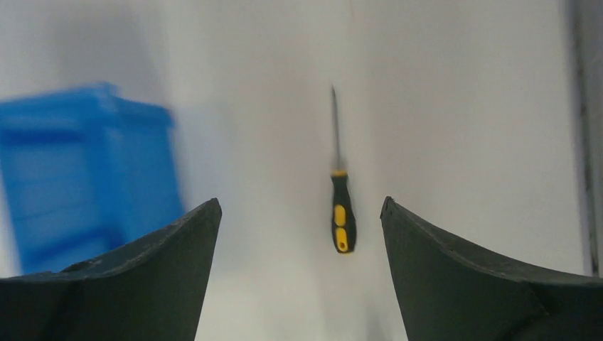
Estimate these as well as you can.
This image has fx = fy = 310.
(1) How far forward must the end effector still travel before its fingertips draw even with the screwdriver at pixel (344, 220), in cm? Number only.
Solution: 10.2
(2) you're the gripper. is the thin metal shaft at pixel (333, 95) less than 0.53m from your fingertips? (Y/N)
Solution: Y
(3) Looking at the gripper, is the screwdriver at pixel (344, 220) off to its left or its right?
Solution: right
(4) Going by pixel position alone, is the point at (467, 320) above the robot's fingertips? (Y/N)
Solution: N
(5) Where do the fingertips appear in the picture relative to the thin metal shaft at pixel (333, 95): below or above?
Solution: below
